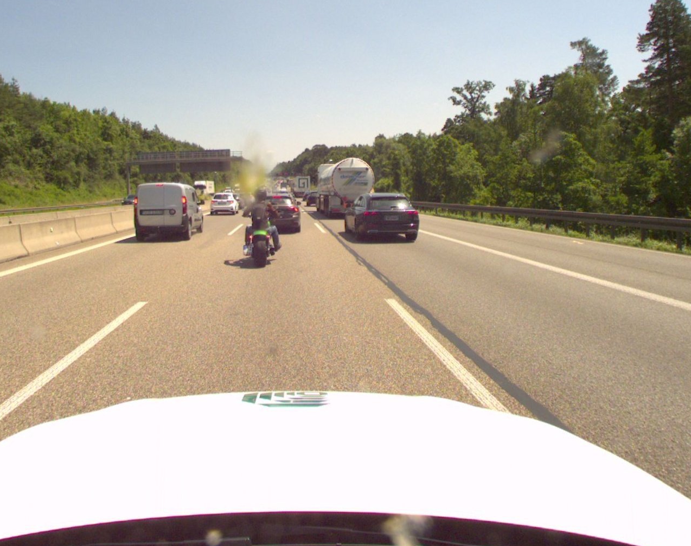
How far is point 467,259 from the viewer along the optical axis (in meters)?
12.0

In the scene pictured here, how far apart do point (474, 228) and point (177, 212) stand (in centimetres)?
1179

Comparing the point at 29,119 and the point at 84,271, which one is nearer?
the point at 84,271

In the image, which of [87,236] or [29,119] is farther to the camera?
[29,119]

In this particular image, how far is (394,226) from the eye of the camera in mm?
15499

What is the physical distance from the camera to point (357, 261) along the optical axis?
1164 centimetres

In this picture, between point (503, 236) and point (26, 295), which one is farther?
point (503, 236)

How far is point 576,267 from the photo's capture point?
1087 cm

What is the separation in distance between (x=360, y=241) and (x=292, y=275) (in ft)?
21.5

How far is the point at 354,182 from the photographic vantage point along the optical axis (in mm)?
28706

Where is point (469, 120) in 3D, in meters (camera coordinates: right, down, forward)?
(17.75, -21.95, 76.13)

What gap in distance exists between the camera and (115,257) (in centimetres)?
1226

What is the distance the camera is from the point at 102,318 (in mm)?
6348

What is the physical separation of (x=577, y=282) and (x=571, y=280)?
0.22 metres

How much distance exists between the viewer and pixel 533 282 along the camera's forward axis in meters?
9.19

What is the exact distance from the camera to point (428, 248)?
46.7 ft

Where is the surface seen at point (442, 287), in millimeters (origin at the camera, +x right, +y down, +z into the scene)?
(1493, 172, 8678)

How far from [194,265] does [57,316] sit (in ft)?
14.9

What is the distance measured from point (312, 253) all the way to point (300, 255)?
16.6 inches

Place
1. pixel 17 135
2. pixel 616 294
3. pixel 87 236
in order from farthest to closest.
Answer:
pixel 17 135 → pixel 87 236 → pixel 616 294

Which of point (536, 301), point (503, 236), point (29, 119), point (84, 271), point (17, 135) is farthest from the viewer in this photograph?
point (29, 119)

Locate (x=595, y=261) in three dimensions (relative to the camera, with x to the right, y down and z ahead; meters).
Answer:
(5.06, -0.32, 11.64)

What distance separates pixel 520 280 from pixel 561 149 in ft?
133
